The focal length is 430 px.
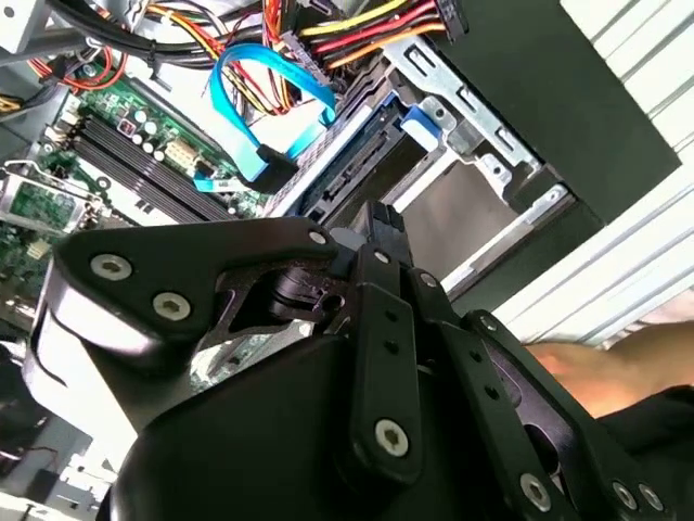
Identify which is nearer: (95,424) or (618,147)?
(95,424)

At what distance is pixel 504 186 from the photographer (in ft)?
0.612

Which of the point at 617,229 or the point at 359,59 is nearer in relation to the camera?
the point at 359,59

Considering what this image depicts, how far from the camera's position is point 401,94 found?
17.9 cm

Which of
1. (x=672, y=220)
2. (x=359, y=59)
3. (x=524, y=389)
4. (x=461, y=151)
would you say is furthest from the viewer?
(x=672, y=220)

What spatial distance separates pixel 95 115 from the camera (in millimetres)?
309

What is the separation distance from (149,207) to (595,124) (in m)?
0.320

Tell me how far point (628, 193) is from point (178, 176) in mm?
293

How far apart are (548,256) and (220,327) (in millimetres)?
149

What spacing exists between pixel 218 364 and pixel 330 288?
1.179 feet

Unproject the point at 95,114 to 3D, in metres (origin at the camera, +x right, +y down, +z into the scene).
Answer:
(-0.182, -0.105, 0.310)

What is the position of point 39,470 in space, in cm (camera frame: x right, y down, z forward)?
(-22.8, 15.8, 31.6)

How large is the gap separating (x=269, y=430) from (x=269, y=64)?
0.576 feet

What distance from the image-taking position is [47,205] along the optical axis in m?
0.352

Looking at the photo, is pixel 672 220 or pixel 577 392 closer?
pixel 672 220

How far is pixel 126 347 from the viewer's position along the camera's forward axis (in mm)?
68

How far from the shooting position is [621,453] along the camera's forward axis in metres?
0.092

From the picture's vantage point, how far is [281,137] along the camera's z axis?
1.070ft

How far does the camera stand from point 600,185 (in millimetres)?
170

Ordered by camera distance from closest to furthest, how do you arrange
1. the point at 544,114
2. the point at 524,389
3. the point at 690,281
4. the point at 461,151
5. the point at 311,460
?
the point at 311,460, the point at 524,389, the point at 544,114, the point at 461,151, the point at 690,281

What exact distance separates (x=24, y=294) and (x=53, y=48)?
0.808ft

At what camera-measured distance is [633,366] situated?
411 millimetres

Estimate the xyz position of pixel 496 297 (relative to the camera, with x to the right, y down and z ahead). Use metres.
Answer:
(0.070, 0.018, 0.199)
